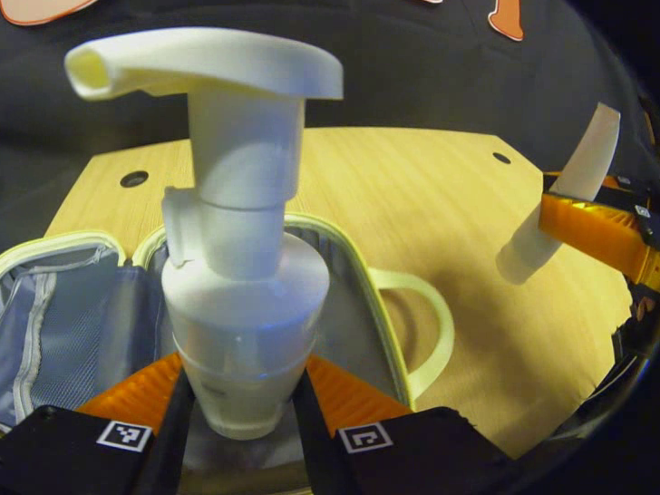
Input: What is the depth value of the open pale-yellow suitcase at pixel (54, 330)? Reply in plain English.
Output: The depth is 197 mm.
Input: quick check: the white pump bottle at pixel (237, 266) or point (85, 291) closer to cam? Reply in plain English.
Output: That's the white pump bottle at pixel (237, 266).
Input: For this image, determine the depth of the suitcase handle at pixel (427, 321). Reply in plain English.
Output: The camera is 310 mm from the suitcase handle at pixel (427, 321).
